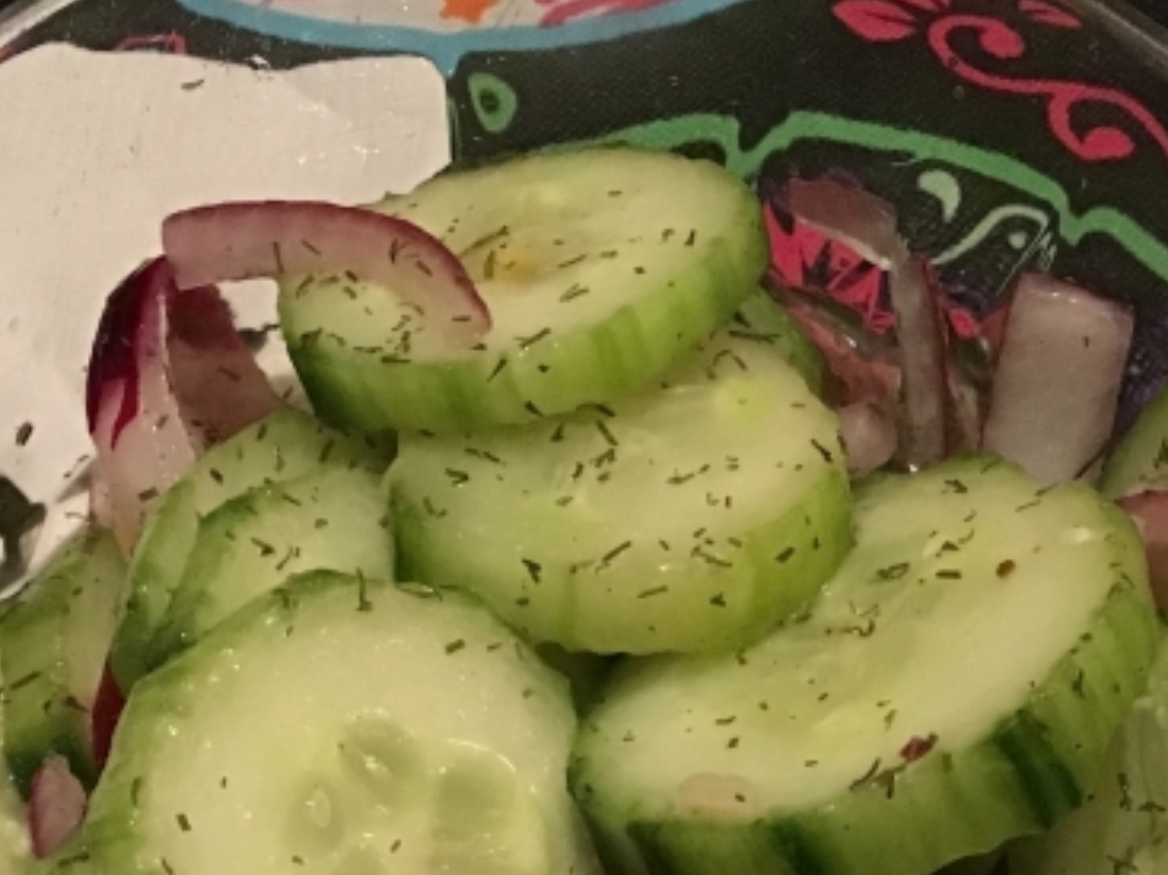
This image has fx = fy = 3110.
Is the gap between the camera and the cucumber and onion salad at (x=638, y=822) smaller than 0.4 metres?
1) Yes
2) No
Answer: 1
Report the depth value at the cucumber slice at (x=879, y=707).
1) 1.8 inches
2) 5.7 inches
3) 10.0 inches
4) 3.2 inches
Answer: 3
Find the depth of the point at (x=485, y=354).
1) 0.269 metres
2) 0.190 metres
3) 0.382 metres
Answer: 1
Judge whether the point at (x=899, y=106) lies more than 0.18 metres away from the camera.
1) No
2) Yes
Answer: 2
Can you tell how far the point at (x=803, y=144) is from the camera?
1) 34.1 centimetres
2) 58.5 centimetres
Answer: 1
